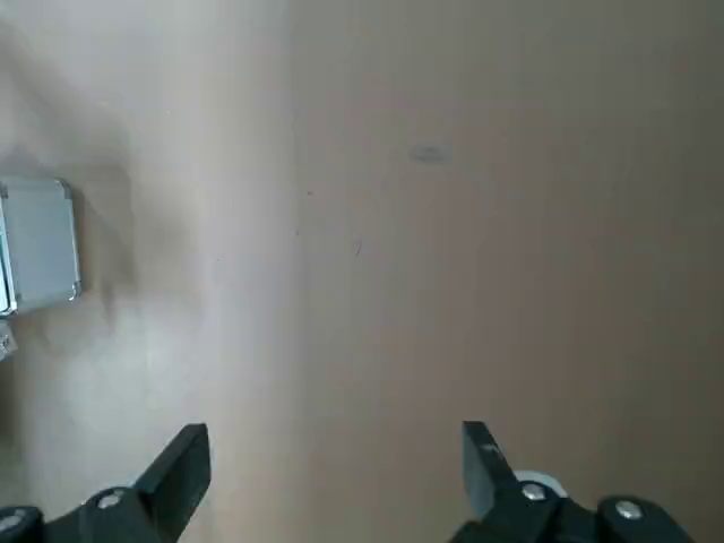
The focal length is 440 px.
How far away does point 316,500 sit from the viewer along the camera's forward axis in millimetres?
641

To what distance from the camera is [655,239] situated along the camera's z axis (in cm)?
56.1

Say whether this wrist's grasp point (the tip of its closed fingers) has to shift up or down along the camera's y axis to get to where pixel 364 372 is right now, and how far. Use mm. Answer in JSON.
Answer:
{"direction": "down", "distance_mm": 83}

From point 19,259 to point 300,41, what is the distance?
42.4cm

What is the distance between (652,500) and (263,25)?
83.0cm

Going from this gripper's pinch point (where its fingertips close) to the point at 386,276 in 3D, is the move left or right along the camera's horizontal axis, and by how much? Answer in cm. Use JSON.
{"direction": "right", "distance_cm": 3.9}

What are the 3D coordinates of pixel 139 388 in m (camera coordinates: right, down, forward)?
(-0.324, 0.167, 0.631)

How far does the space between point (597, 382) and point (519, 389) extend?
0.10 m

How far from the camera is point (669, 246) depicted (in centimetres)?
56.2

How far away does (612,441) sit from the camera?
60.3cm

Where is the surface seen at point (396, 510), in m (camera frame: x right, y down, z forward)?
(0.048, 0.347, 0.636)

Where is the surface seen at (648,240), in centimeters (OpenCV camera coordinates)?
(36.9, -4.3, 56.2)

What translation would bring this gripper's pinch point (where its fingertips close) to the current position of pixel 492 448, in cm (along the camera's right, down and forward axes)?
(4.3, -0.8, -4.0)

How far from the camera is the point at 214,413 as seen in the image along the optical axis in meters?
0.63

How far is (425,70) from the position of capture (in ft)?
1.79

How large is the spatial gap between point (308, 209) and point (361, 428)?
315mm

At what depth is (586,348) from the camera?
587 mm

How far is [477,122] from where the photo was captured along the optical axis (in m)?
0.55

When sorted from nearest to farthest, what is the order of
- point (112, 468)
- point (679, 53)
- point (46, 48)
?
1. point (679, 53)
2. point (46, 48)
3. point (112, 468)

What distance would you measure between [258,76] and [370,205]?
218mm

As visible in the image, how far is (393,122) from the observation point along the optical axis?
55.8 cm

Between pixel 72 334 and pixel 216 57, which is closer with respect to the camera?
pixel 216 57

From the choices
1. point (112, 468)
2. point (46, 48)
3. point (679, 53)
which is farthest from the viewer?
point (112, 468)

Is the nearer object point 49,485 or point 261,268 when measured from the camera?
point 261,268

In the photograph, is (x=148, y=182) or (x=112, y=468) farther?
(x=112, y=468)

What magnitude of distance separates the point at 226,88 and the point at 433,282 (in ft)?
1.21

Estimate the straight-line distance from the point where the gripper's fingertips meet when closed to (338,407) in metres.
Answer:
0.48
